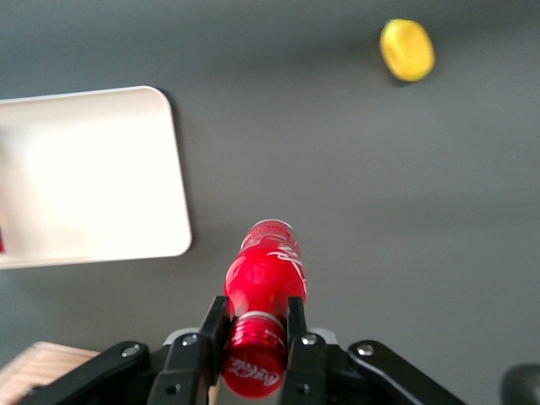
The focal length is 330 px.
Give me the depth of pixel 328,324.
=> Approx. 55.8 centimeters.
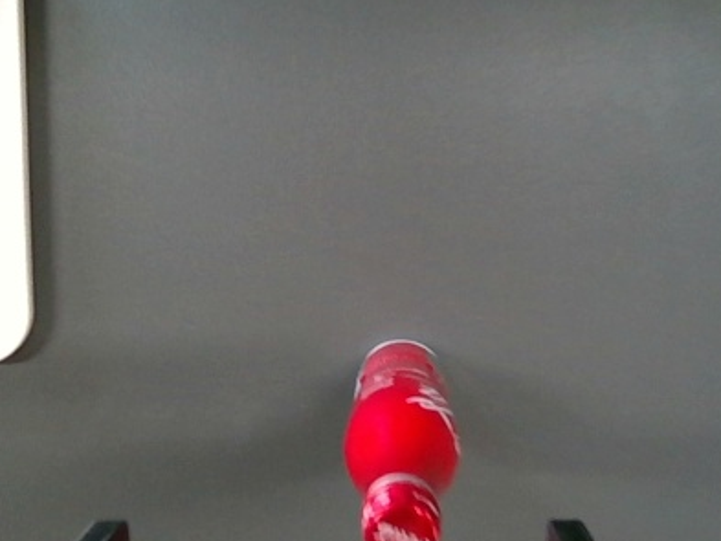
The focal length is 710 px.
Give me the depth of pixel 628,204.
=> Approx. 39.7 centimeters.
